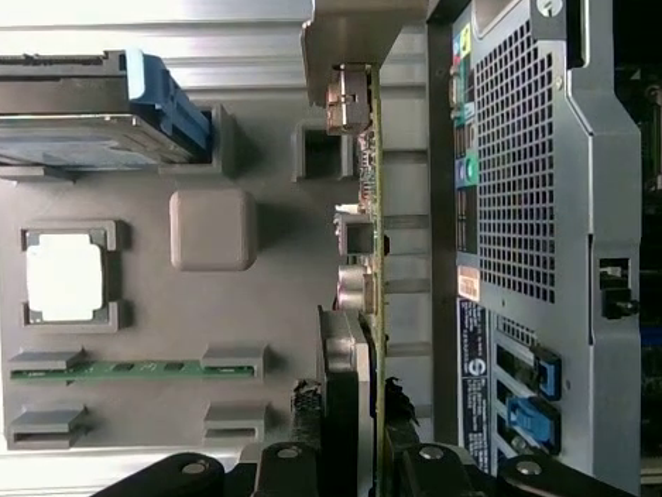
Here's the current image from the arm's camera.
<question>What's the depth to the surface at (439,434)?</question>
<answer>Around 33.6 cm.</answer>
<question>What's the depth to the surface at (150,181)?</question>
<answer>Around 32.8 cm.</answer>
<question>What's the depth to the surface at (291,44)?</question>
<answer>Around 33.6 cm.</answer>
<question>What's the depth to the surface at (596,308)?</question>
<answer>Around 18.0 cm.</answer>
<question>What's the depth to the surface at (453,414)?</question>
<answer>Around 33.6 cm.</answer>
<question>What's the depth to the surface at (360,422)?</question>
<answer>Around 13.2 cm.</answer>
